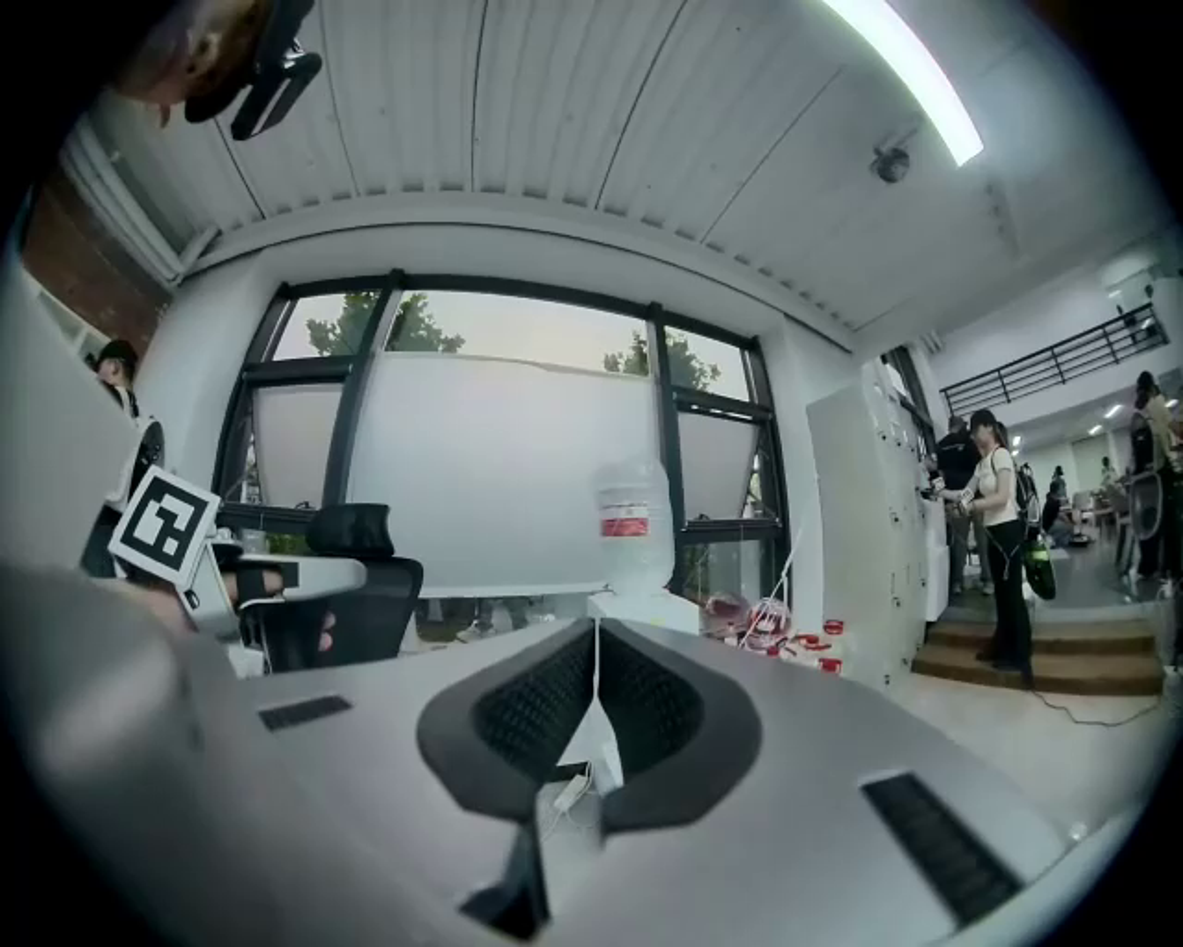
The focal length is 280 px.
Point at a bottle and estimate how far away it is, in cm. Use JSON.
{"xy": [631, 489], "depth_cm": 85.8}
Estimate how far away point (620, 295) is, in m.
1.655
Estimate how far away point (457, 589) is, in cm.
117.9
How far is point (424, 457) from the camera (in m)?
1.226
